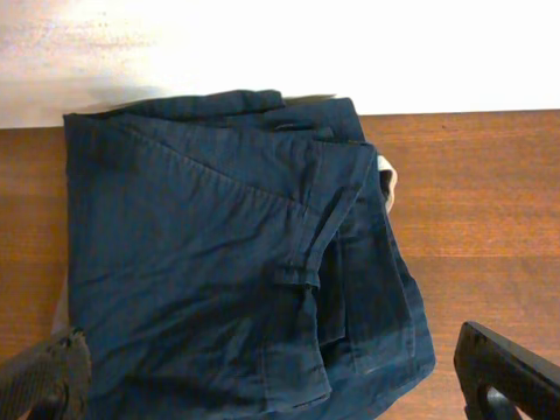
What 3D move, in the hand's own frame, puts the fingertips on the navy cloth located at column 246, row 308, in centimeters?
2.1 centimeters left, 11.6 centimeters down and 15.0 centimeters forward

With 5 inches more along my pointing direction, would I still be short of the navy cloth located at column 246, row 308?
yes

